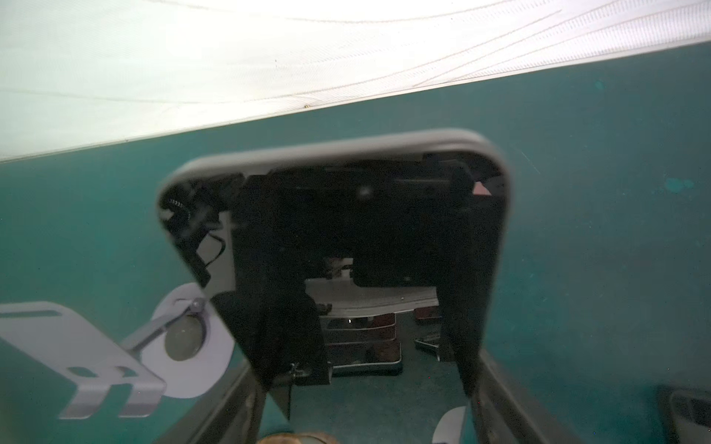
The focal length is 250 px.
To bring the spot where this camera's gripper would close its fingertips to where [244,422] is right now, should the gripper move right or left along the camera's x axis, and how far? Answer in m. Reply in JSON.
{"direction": "left", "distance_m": 0.031}

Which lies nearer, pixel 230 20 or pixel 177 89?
pixel 230 20

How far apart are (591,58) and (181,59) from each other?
430 mm

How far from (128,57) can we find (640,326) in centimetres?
51.1

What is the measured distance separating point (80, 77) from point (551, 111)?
503 mm

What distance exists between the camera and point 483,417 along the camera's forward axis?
6.9 centimetres

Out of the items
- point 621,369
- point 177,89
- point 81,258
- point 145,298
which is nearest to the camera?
point 621,369

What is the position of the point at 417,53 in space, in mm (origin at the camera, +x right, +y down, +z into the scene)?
(53, -157, 258)

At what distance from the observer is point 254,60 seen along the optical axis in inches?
10.51

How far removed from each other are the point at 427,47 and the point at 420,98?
0.046 meters

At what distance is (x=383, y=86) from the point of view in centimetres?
27.6

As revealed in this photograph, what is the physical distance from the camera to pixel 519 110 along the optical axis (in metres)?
0.247

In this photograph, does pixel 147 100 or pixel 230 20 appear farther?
pixel 147 100

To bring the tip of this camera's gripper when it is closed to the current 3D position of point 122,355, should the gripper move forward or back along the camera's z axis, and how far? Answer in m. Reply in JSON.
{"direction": "forward", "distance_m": 0.048}

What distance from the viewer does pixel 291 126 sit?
0.272 m

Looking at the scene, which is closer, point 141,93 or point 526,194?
point 526,194

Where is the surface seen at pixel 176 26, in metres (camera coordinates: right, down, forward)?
(-0.180, -0.168, 0.237)

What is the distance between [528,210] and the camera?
21.5 cm

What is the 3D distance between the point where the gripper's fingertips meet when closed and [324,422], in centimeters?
13.0

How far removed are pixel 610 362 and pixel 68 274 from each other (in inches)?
18.61

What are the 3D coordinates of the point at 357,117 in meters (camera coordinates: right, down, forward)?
(-0.009, -0.097, 0.266)

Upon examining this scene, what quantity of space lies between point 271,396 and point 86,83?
402 millimetres

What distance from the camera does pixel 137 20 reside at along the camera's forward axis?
231mm

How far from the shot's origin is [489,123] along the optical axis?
24.6cm

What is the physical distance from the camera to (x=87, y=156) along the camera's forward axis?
294 mm

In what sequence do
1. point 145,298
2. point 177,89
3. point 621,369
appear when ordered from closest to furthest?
point 621,369
point 145,298
point 177,89

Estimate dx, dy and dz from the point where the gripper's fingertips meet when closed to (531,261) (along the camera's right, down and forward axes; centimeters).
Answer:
(13.5, -1.6, 10.8)
